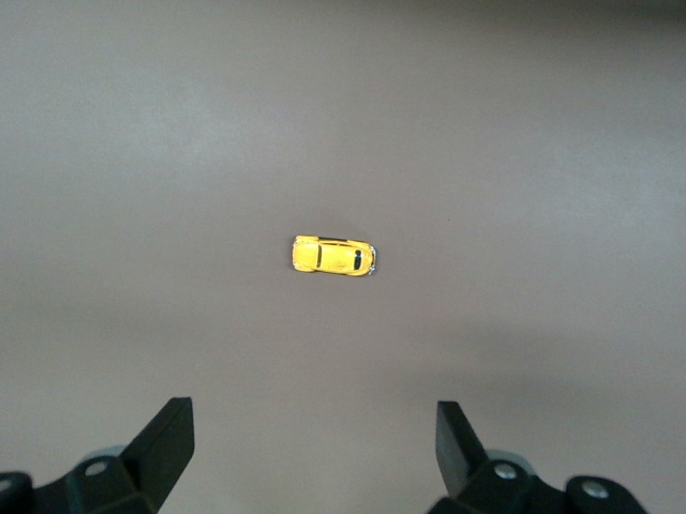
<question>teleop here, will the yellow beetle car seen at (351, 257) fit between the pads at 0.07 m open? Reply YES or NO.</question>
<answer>YES</answer>
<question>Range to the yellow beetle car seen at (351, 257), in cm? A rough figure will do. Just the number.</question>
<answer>53</answer>
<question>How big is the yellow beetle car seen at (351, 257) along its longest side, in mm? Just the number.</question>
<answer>107</answer>
